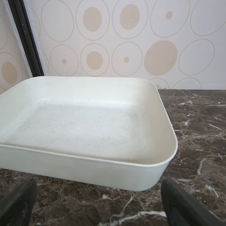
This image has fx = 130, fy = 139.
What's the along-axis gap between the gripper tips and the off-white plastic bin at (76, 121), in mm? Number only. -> 231
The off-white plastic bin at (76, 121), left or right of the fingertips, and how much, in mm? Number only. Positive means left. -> +56
